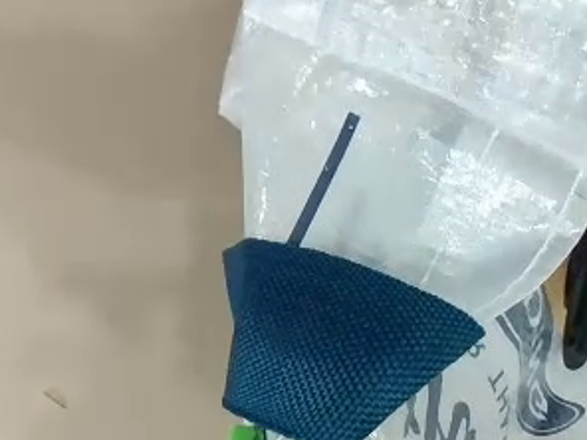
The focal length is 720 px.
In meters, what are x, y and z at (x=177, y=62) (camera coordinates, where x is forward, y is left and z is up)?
(0.345, 0.056, 0.078)

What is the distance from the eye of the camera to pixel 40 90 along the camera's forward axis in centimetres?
34.2

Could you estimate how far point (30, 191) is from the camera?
340 mm

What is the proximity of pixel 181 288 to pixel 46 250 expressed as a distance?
0.230 feet

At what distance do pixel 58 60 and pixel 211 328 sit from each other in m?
0.15

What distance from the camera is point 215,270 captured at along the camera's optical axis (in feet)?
1.12

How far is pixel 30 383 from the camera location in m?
0.34

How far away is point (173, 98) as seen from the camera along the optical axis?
1.129 ft

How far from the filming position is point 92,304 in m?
0.34

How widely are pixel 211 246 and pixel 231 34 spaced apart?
0.10 metres

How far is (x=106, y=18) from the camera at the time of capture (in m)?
0.34

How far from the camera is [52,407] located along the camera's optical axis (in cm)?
33.7

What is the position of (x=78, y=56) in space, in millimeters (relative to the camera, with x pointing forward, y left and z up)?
(344, 107, 84)

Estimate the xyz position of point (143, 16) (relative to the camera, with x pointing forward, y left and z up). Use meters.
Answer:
(0.345, 0.074, 0.103)

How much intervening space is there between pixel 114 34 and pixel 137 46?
14 mm

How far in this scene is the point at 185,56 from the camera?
0.34m
